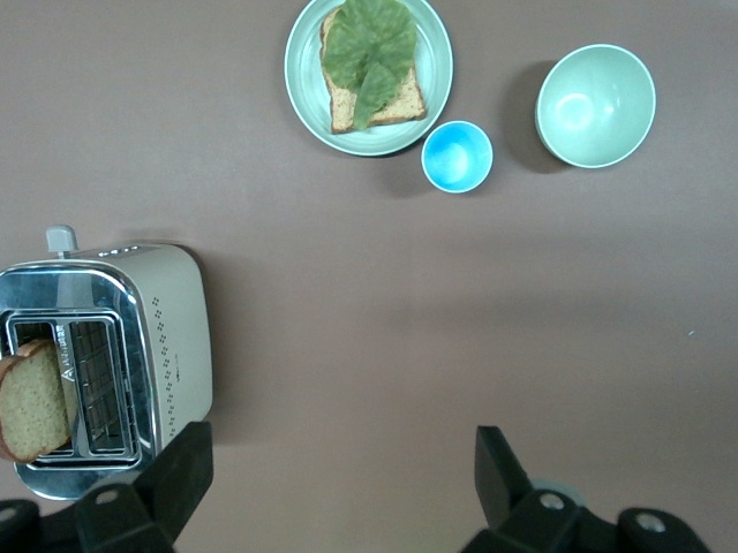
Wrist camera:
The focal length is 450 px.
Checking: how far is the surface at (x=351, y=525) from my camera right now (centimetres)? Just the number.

66.3

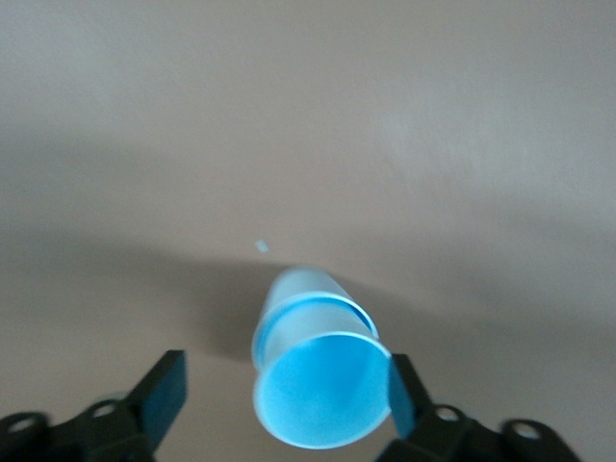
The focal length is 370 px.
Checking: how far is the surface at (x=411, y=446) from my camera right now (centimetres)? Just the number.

8.7

